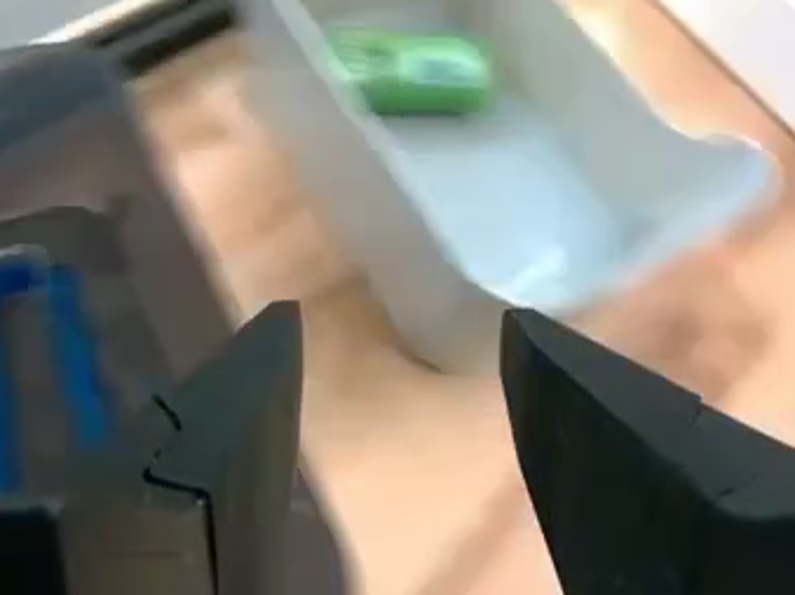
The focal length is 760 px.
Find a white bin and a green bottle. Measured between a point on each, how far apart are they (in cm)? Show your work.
White bin: pixel (507, 207), depth ≈ 34.3 cm
Green bottle: pixel (418, 76), depth ≈ 34.5 cm
Difference across the image ≈ 7.2 cm
Depth difference = 34.5 - 34.3 = 0.2 cm
Total distance = √(difference across the image² + depth difference²) = √(7.2² + 0.2²) = 7.2 cm
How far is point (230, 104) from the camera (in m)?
0.349
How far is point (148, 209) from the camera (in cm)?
30.8
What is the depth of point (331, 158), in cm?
29.0
